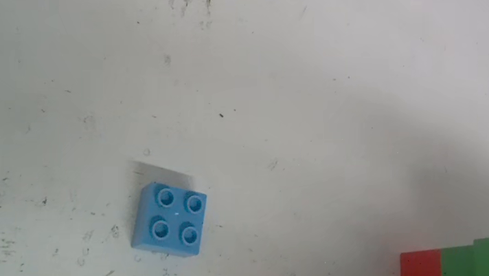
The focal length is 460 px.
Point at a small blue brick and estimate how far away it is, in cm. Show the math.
Location: (170, 217)
Edge pixels: (138, 214), (202, 225)
Apparent size = √((202 − 138)² + (225 − 214)²) = 65 px
Real size ≈ 3.4 cm
Distance = focal length × real size ÷ apparent size = 460 × 3.4 ÷ 65 = 24.1 cm
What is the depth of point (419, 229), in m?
0.38
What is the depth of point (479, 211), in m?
0.43
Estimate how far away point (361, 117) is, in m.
0.37
